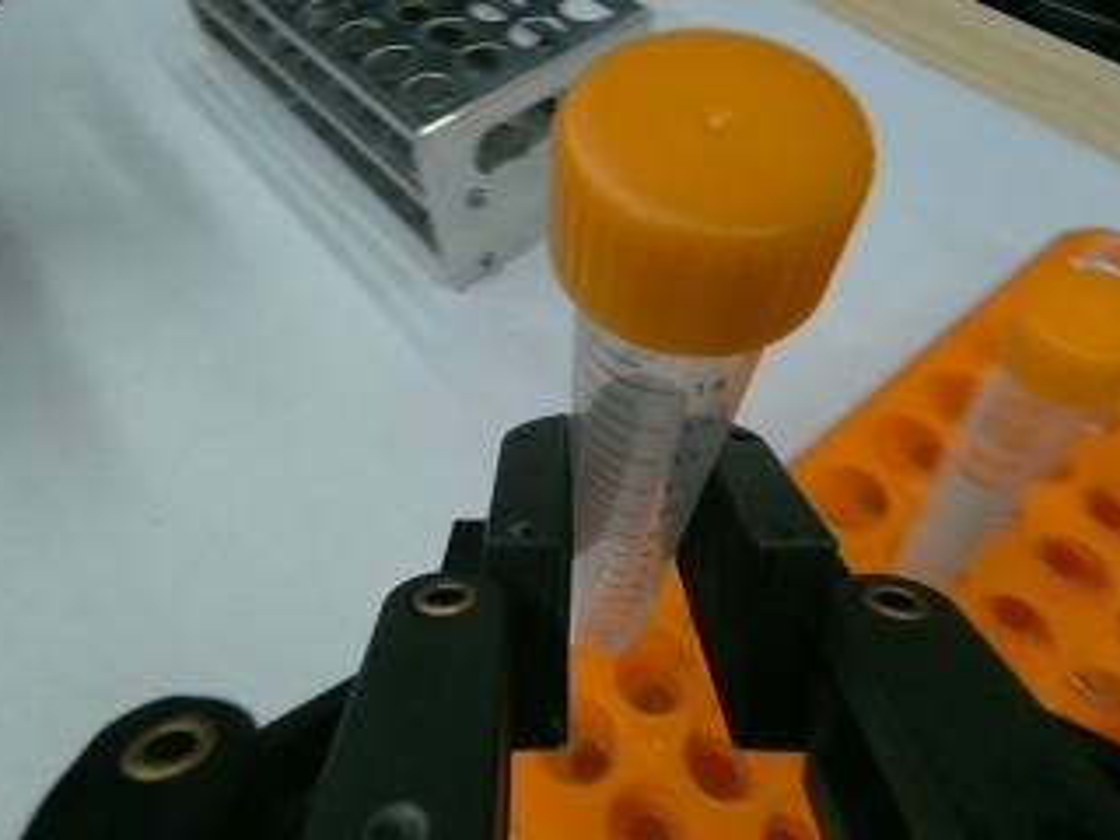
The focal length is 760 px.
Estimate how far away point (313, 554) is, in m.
0.245
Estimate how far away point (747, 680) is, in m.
0.075
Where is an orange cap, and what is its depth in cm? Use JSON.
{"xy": [712, 148], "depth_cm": 4.6}
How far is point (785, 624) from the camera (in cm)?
7.3
